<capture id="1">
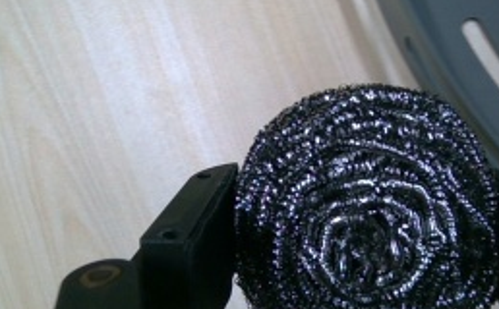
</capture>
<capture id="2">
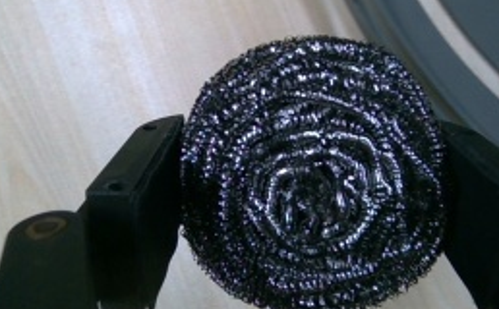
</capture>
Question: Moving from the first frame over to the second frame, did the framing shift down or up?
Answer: Down.

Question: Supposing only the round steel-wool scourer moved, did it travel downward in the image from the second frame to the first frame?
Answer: Yes.

